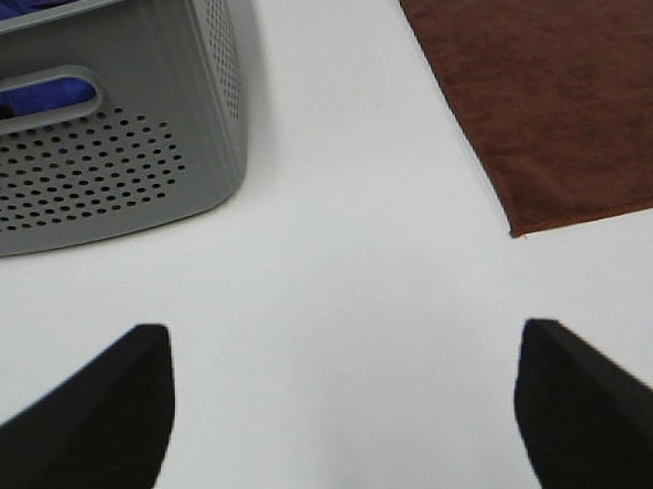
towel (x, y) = 599,75
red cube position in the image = Red cube not visible
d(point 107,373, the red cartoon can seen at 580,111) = Not found
